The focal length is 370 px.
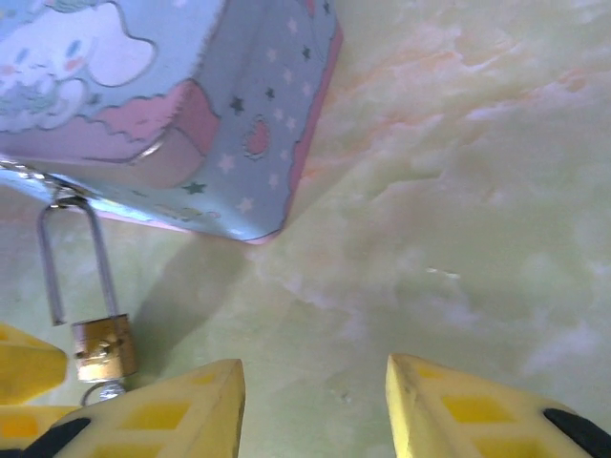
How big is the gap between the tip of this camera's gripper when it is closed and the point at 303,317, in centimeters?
5.1

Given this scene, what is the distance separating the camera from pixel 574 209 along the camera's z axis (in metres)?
0.12

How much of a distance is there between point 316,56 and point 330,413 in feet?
0.47

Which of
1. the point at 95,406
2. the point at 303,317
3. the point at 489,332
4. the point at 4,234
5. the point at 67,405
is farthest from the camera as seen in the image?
the point at 4,234

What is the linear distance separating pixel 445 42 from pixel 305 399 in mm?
160

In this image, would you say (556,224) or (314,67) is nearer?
(556,224)

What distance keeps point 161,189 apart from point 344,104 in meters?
0.10

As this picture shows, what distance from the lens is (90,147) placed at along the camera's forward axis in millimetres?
108

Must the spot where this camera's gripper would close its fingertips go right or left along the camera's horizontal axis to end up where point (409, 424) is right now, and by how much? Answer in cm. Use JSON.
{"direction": "right", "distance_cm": 1.9}

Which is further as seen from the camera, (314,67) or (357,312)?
(314,67)

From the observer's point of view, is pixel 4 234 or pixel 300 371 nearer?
pixel 300 371

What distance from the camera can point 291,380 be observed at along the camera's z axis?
0.14 m

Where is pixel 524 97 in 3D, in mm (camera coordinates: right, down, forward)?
(83, -51, 141)

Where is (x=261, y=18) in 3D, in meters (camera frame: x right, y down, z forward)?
(-0.016, -0.071, 0.125)

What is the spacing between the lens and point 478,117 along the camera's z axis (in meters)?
0.15

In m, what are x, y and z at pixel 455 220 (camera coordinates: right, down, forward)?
(0.054, -0.003, 0.135)

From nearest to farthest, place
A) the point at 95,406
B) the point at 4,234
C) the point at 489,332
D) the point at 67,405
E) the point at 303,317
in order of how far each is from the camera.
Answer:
the point at 95,406 < the point at 489,332 < the point at 303,317 < the point at 67,405 < the point at 4,234

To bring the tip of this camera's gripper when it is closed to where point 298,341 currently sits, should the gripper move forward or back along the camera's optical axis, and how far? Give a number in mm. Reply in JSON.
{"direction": "forward", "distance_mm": 48}

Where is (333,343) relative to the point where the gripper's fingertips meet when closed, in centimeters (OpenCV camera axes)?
(0.8, 0.5, 4.3)

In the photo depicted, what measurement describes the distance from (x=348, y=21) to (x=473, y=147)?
10.1cm

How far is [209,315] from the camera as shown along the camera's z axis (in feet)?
0.53

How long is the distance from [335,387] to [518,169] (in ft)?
0.33

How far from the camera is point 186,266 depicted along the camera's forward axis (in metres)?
0.17

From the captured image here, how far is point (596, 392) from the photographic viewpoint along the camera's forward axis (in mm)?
103

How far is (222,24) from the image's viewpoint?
4.27 inches

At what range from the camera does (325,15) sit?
166 millimetres

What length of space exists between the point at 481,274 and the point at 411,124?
0.225ft
